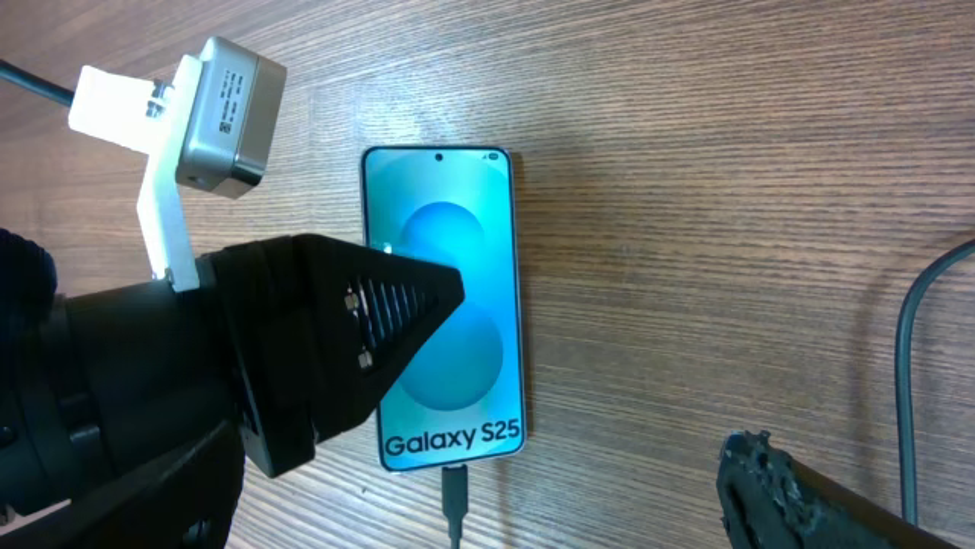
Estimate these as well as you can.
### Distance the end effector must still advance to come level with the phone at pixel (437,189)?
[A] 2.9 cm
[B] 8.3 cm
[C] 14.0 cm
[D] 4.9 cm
[C]

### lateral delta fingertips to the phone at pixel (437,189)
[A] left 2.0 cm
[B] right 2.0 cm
[A]

